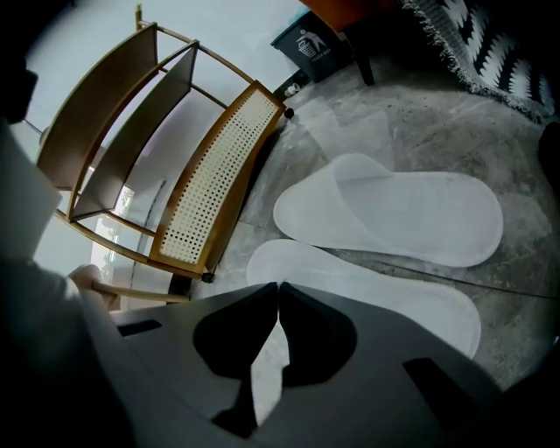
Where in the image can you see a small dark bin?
[305,38]

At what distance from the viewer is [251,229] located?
304mm

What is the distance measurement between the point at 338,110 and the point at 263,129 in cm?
22.9

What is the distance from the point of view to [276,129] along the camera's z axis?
0.495 meters

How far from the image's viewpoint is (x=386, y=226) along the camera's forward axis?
0.347ft

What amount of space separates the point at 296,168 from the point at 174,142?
0.595m

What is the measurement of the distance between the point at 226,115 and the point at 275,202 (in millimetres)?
294

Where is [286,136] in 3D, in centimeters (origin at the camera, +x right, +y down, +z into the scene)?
(1.9, -27.9, 39.1)

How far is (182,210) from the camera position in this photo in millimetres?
284

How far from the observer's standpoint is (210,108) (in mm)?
502

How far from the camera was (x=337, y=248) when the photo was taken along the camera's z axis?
148 millimetres

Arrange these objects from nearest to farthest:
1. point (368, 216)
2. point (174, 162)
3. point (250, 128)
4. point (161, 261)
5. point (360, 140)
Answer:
point (368, 216) → point (360, 140) → point (161, 261) → point (250, 128) → point (174, 162)

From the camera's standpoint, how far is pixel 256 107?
0.341 metres

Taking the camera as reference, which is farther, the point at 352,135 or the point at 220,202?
the point at 220,202

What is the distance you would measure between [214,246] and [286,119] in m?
0.565

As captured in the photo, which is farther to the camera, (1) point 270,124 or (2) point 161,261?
(1) point 270,124

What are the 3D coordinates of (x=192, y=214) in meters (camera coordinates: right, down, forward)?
(-0.225, -0.018, 0.299)

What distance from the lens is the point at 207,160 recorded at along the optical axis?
0.299 meters
